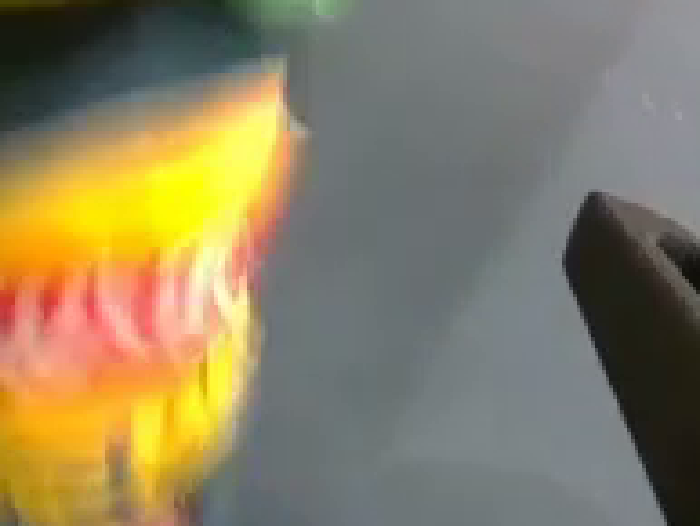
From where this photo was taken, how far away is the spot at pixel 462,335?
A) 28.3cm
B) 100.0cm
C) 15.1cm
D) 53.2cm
A) 28.3cm
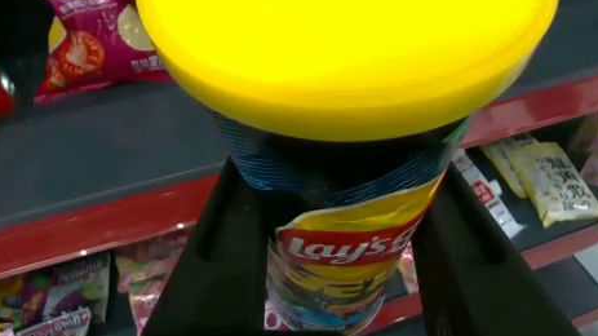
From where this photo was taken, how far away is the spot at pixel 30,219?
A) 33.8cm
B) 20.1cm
A) 33.8cm
